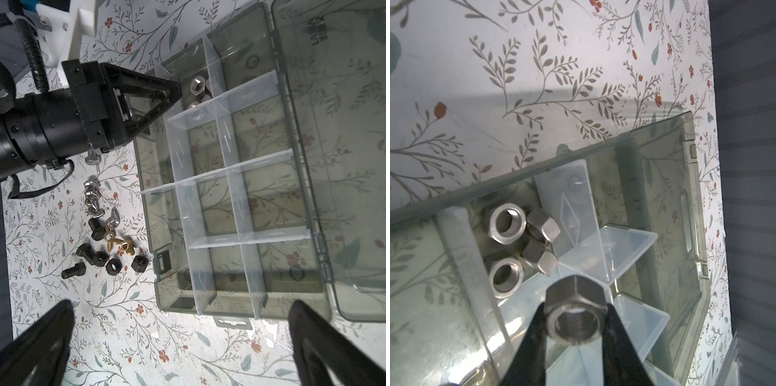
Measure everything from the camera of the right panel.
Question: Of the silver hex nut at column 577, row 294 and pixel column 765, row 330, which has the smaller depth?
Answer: silver hex nut at column 577, row 294

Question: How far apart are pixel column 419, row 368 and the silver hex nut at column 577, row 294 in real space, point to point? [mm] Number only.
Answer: 107

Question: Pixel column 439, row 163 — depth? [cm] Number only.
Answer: 12.0

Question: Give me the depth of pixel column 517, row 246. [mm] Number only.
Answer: 150

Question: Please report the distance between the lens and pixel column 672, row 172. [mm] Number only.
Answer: 309

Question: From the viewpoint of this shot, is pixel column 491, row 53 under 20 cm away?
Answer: Yes

